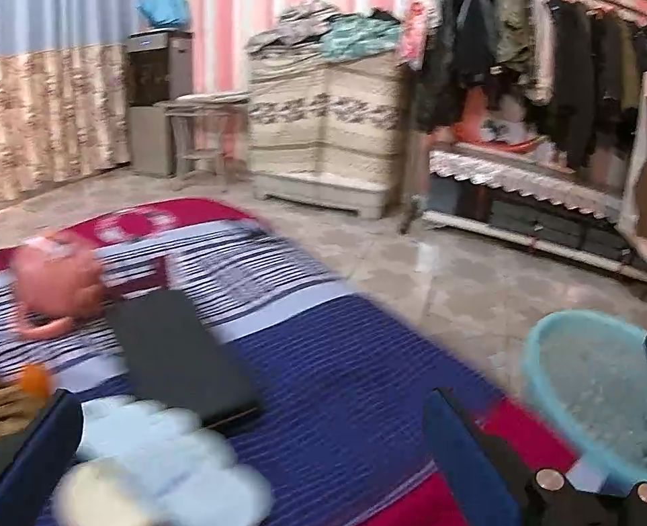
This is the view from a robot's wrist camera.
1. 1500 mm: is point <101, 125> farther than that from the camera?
Yes.
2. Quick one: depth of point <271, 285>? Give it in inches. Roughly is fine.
15 in.
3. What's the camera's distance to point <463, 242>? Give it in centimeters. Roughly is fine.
196 cm.
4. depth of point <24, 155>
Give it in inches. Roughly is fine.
79 in.
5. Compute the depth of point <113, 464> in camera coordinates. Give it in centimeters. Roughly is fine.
17 cm.
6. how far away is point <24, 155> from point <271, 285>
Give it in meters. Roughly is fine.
2.50 m.
